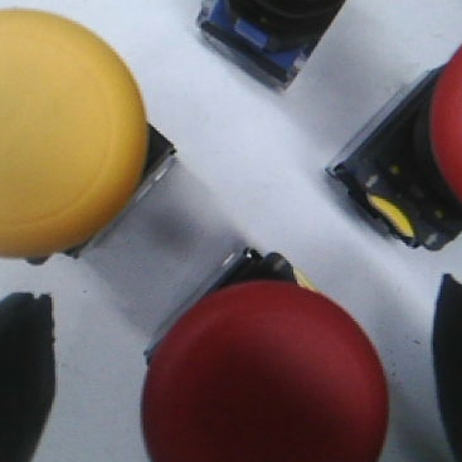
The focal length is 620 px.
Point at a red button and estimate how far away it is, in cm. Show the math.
Position in the image: (266, 397)
Endpoints: (142, 400), (387, 400)
Size in the image = 387 - 142 = 245 px
True size ~ 3.8 cm
Distance from the camera = focal length * true size / size in the image = 620 * 3.8 / 245 = 9.6 cm
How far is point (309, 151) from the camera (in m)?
0.172
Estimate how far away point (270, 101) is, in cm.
17.2
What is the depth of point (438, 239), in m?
0.135
